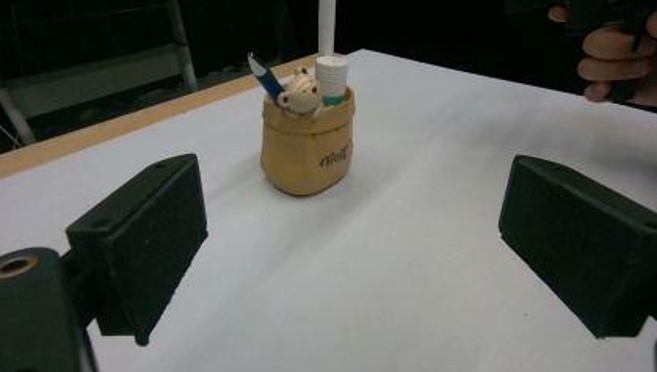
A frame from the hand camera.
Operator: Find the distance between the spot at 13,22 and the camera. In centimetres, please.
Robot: 140.8
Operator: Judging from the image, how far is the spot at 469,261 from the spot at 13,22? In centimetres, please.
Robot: 196.9
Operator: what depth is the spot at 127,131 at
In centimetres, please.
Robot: 41.9
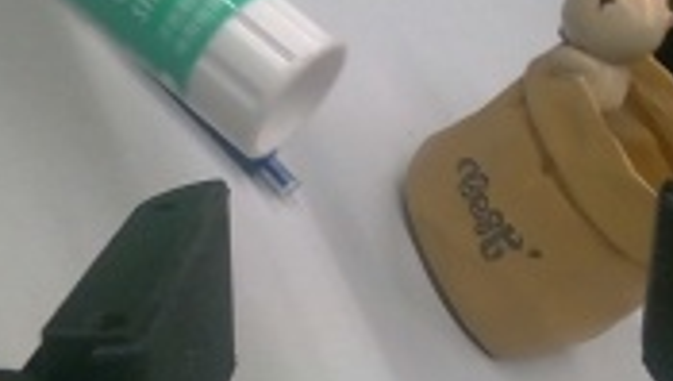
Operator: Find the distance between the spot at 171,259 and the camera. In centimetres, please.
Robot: 8.0
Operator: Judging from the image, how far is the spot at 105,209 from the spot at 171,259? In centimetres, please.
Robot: 13.7
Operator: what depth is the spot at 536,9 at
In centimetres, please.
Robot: 44.1
